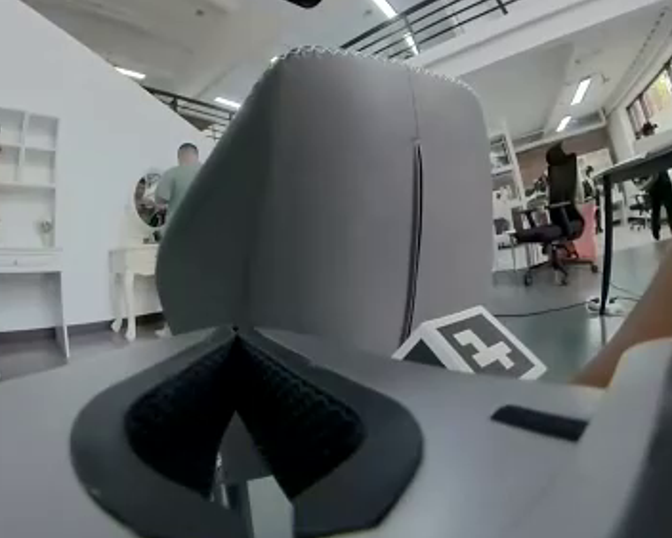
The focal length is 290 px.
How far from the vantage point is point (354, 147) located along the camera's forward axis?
0.232 metres

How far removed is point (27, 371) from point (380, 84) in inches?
91.87

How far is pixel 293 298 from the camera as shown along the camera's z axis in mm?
235

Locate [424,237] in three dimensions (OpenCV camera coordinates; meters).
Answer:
(0.090, -0.029, 0.307)

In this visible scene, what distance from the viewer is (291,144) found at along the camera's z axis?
0.657 ft

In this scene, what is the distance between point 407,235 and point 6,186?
265.2 centimetres

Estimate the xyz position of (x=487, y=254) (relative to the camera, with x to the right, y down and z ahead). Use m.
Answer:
(0.201, -0.011, 0.396)

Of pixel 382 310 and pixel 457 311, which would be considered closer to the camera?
pixel 382 310

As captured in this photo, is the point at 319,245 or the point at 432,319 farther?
the point at 432,319

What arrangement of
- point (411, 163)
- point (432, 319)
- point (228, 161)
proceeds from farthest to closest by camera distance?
point (432, 319), point (411, 163), point (228, 161)

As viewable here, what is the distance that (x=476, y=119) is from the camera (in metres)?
0.329

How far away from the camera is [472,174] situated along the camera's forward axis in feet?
1.112

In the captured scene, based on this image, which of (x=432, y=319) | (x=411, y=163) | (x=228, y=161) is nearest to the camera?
(x=228, y=161)

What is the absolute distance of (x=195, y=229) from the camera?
223 millimetres

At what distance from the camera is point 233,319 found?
9.22 inches

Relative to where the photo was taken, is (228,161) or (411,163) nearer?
(228,161)

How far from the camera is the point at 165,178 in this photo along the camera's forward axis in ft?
6.387

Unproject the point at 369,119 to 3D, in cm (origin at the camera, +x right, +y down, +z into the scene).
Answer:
(3.5, -12.5, 23.4)

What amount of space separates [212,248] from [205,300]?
0.050 meters

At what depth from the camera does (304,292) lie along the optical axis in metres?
0.240

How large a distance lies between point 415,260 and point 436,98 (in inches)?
6.63

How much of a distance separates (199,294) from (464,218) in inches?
11.73

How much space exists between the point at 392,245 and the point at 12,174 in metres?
2.657
